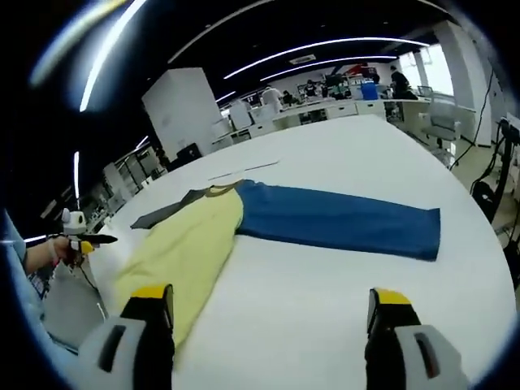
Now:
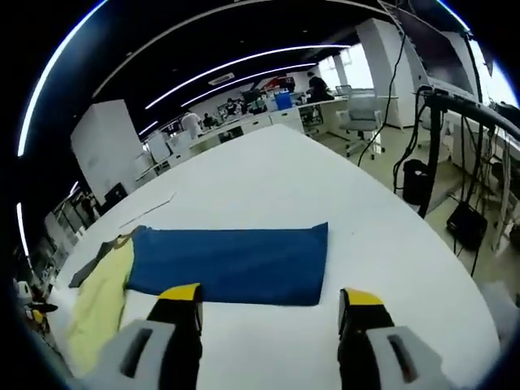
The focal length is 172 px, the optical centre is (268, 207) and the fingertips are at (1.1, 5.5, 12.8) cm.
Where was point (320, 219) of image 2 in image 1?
[429, 205]
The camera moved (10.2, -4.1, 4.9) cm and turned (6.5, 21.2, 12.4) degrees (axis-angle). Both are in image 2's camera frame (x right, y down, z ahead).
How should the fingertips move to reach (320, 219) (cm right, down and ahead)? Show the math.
Same point in image 1: (429, 205)
Lens distortion: too large to triangulate
Estimated depth ≈ 19.6 cm
Right of the camera ≈ 6.1 cm
Down from the camera ≈ 1.4 cm
Offset = (right, down, depth) − fingertips = (6.1, 1.4, 19.6) − (1.1, 5.5, 12.8) = (5.0, -4.1, 6.8) cm
Between the fingers? no
